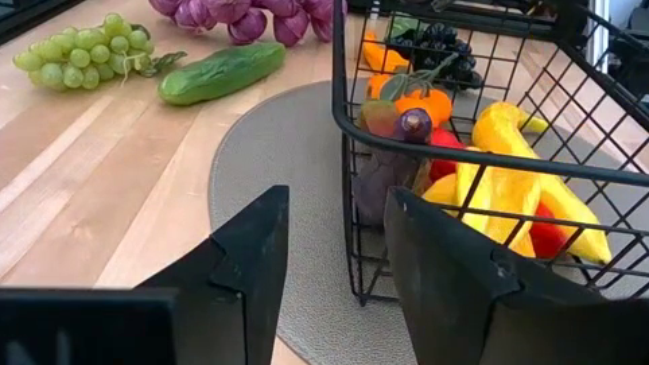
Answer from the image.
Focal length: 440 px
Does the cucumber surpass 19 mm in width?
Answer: yes
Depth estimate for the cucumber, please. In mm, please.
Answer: 428 mm
